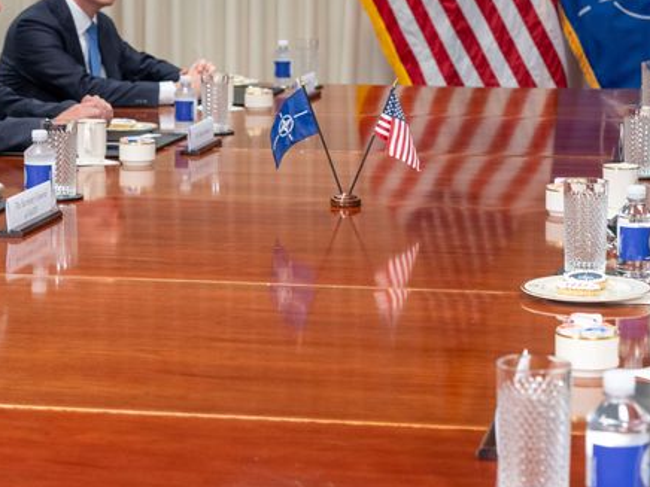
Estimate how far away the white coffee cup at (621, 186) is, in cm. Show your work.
Edge pixels: (611, 162), (611, 219)
True span ≈ 12.0 cm
Span in pixels = 219 - 162 = 57 px
Focal length ≈ 1810 px
Distance = focal length · true span / span in pixels = 1810 · 12.0 / 57 = 381.1 cm
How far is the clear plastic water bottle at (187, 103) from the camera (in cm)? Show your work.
Edge pixels: (187, 75), (184, 125)
True span ≈ 15.7 cm
Span in pixels = √((187 - 184)² + (125 - 75)²) = 50 px
Distance = focal length · true span / span in pixels = 1810 · 15.7 / 50 = 568.3 cm
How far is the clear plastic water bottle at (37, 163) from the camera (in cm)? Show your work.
Edge pixels: (39, 129), (40, 185)
True span ≈ 12.4 cm
Span in pixels = √((40 - 39)² + (185 - 129)²) = 56 px
Distance = focal length · true span / span in pixels = 1810 · 12.4 / 56 = 400.8 cm
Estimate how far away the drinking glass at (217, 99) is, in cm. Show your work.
Edge pixels: (218, 71), (218, 135)
True span ≈ 19.1 cm
Span in pixels = 135 - 71 = 64 px
Distance = focal length · true span / span in pixels = 1810 · 19.1 / 64 = 540.2 cm
